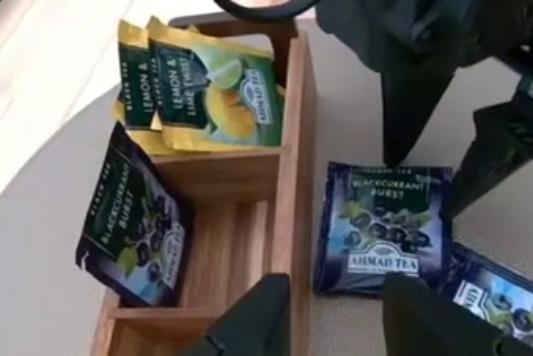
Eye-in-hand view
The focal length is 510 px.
**Question:** What's the lateral misalignment of the wooden tray at <291, 158> relative to the jaws? Measure in centimetres. A rough figure will do.
**Answer:** Left: 1 cm

**Question:** Does the TCP fall short of the wooden tray at <291, 158> after 20 cm along its heading?
1. Yes 2. No
**Answer:** 2

